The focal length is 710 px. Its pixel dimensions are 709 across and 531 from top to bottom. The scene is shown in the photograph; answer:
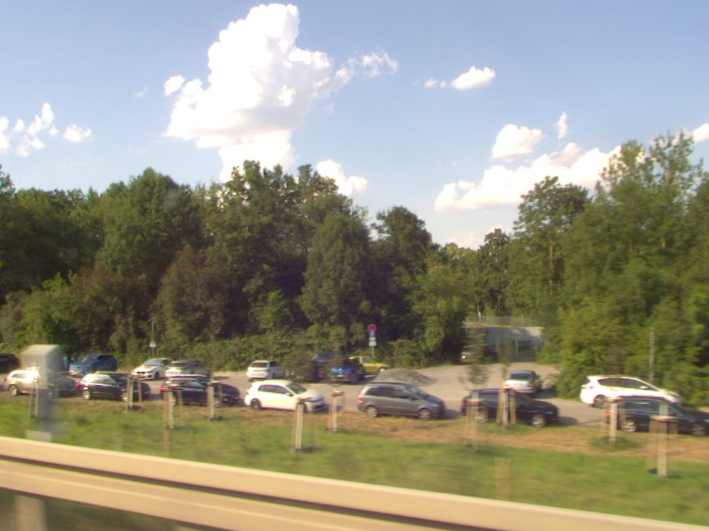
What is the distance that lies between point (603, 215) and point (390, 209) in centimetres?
2501

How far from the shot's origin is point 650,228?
49609mm

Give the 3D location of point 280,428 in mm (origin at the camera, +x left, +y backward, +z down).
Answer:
(3018, -28273, 6353)

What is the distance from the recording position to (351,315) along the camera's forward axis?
60961mm

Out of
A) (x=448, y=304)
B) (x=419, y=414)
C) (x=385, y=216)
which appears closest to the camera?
(x=419, y=414)

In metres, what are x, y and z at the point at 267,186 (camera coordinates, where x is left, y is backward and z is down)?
(8.57, -69.93, -7.39)

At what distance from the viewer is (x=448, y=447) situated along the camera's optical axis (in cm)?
2517

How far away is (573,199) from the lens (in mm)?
62516

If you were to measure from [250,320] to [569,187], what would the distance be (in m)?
30.7

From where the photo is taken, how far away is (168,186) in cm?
6985

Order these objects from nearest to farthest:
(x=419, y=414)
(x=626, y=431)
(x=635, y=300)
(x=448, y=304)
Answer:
(x=626, y=431) → (x=419, y=414) → (x=635, y=300) → (x=448, y=304)

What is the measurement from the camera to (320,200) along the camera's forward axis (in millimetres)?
69280

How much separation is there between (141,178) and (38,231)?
15790mm

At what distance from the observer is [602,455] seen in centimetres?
2773

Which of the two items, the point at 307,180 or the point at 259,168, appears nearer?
the point at 259,168

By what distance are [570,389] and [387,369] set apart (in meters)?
15.4

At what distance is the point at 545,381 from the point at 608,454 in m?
26.3

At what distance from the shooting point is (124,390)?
40.2m

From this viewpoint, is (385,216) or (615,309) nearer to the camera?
(615,309)

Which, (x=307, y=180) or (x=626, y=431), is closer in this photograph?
(x=626, y=431)

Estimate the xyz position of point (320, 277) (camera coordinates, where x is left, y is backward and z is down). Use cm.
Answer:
(297, -6152, 100)

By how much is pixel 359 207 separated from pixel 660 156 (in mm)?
32249

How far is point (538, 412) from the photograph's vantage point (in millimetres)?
33068
